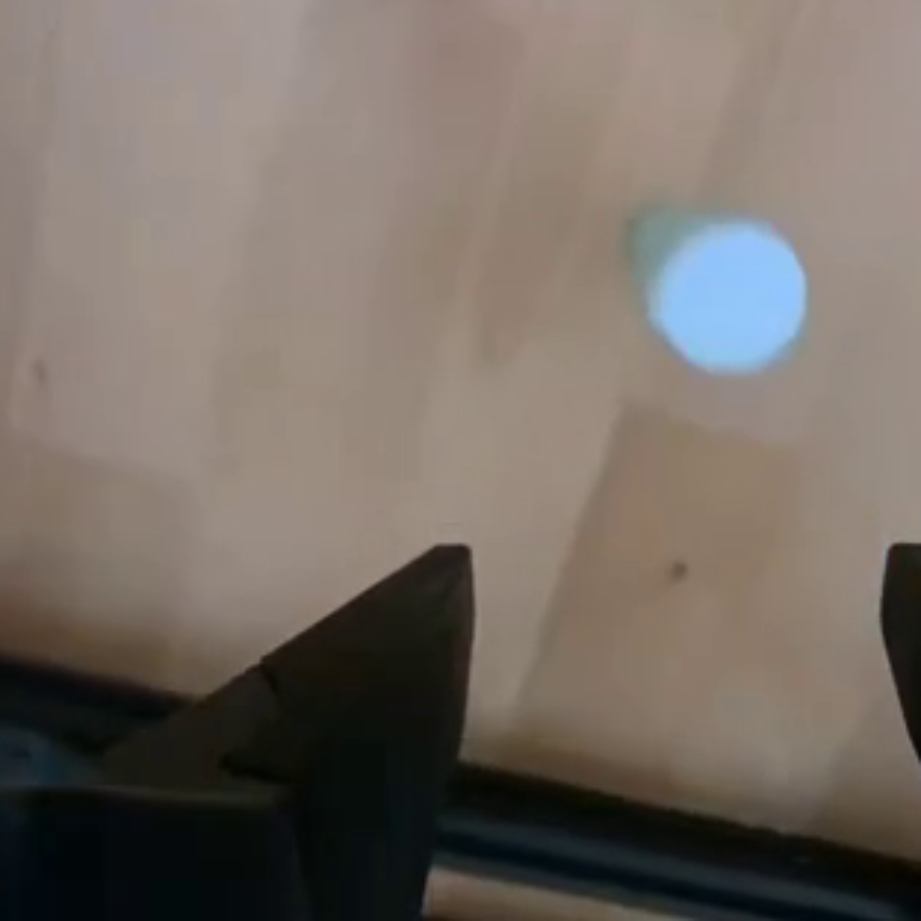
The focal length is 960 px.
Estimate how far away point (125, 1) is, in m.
0.20
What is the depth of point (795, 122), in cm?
22.0
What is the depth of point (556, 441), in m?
0.24
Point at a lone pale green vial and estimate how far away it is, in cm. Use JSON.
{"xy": [730, 293], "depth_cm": 16.9}
